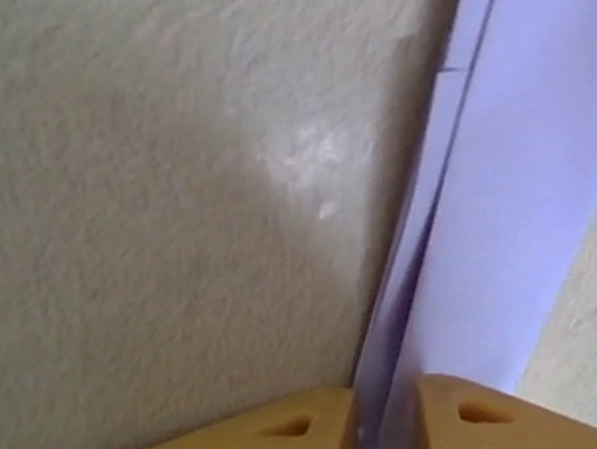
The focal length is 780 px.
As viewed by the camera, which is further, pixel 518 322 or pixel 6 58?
pixel 518 322

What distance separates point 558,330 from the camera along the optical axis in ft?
0.389

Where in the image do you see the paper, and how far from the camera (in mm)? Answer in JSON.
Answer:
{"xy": [558, 134], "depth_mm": 97}

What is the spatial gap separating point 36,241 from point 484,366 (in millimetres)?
68

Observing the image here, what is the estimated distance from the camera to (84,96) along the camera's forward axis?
0.061 meters

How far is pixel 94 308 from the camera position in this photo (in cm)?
7.1

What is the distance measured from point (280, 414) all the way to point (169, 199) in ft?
0.093

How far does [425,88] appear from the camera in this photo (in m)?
0.081

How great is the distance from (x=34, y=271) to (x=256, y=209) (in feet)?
0.068

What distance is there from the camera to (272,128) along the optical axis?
0.072 m

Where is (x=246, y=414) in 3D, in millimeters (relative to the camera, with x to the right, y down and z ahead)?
(-5, 20, 85)

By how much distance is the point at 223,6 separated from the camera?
64 millimetres

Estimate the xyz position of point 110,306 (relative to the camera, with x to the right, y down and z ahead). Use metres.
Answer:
(-0.016, 0.007, 0.071)

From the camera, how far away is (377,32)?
0.074 m

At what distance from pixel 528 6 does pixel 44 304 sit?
0.059m

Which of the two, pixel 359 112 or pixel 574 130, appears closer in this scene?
pixel 359 112

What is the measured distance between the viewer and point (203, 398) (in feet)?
0.271

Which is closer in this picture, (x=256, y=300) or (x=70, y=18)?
(x=70, y=18)
